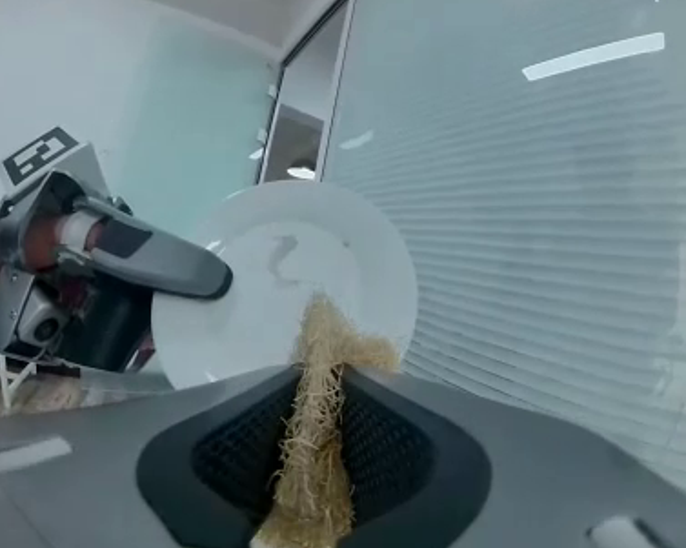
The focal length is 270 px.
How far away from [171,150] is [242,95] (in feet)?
1.879

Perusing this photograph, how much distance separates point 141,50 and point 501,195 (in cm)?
194.7

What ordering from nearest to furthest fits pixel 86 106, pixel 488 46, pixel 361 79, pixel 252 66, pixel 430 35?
1. pixel 488 46
2. pixel 430 35
3. pixel 361 79
4. pixel 86 106
5. pixel 252 66

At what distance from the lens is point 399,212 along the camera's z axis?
23.35 inches

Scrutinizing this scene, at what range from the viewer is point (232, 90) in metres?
1.388

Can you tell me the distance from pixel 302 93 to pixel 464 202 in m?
1.493

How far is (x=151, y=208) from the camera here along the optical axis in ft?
4.235

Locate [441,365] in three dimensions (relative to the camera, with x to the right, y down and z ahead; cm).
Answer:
(17.6, 16.6, 48.1)

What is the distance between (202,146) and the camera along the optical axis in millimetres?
1373

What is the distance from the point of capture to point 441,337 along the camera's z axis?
48.6 centimetres

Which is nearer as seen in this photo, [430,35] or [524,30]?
[524,30]

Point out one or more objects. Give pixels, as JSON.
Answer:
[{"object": "scrubber", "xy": [308, 443]}, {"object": "plate", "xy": [281, 272]}]

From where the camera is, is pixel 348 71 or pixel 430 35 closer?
pixel 430 35

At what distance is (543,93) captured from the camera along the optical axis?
331mm

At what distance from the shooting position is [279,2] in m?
1.476

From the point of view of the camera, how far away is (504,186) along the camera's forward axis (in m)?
0.399

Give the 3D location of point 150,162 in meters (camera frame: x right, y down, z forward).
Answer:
(-1.072, -0.588, 1.233)

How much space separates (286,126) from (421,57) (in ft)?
4.169
